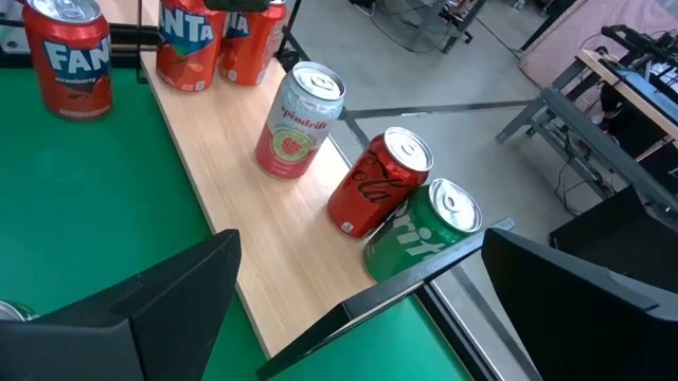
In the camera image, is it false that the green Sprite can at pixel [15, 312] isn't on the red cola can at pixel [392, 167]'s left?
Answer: yes
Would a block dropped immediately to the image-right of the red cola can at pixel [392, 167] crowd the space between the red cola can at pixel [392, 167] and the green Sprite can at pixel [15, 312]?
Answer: no
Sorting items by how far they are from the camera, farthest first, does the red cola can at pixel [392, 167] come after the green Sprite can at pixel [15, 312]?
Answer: no
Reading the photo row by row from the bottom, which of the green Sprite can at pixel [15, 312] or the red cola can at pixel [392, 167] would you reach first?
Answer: the green Sprite can
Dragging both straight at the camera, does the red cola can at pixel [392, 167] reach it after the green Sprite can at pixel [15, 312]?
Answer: yes
